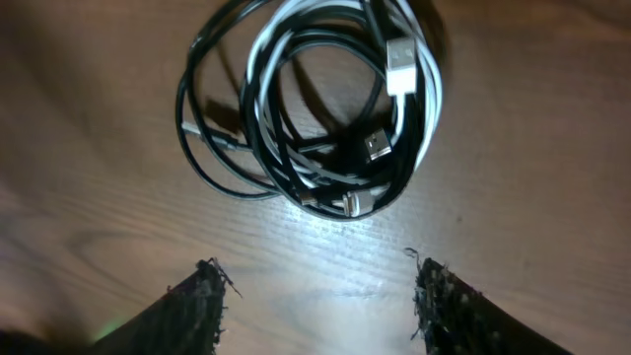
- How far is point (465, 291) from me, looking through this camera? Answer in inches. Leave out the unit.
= 2.9
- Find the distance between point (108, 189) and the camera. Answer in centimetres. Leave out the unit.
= 26.9
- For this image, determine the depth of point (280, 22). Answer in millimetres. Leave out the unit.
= 165
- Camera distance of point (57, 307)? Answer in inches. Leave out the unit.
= 14.1
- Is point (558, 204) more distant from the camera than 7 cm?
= Yes.
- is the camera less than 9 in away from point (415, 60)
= Yes.
